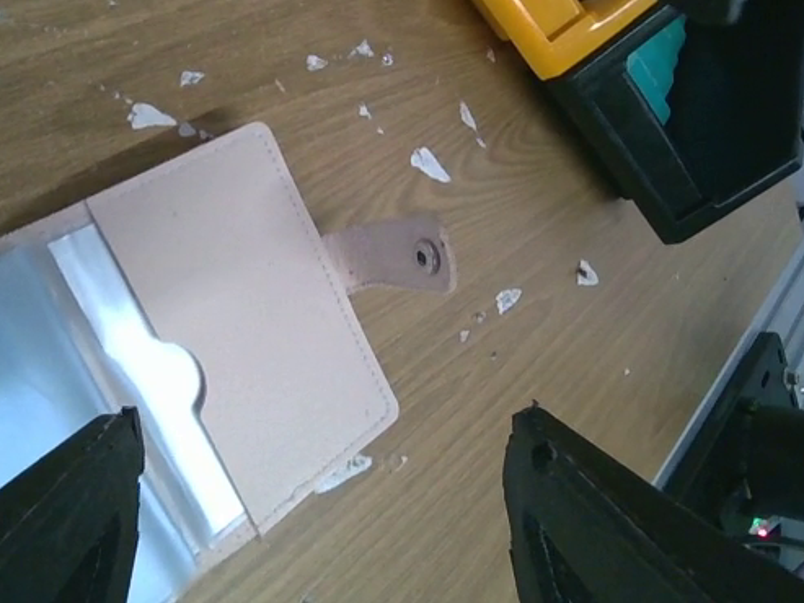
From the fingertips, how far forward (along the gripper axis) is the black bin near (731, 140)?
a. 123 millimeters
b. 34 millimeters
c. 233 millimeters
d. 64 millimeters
c.

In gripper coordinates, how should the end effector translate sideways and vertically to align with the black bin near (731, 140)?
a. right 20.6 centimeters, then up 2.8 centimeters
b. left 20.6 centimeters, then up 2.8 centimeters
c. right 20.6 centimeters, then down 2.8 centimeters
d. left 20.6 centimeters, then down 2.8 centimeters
c.

